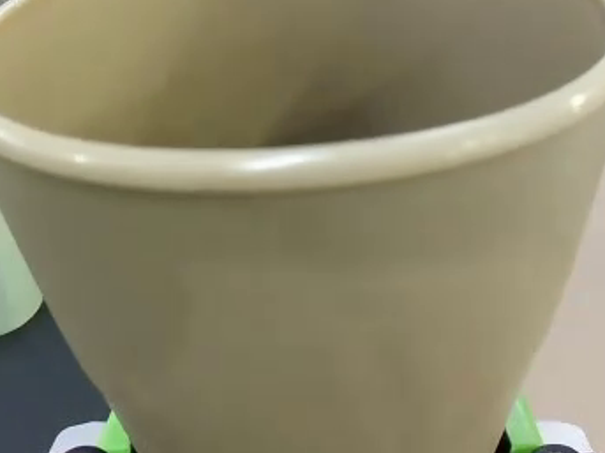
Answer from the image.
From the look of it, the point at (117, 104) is 103 millimetres from the camera.
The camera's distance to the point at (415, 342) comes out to 66 millimetres.
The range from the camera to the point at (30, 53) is 84 millimetres.
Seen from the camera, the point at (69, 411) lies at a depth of 301 millimetres.
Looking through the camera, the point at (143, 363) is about 69 millimetres away.
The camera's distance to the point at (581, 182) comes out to 64 millimetres.
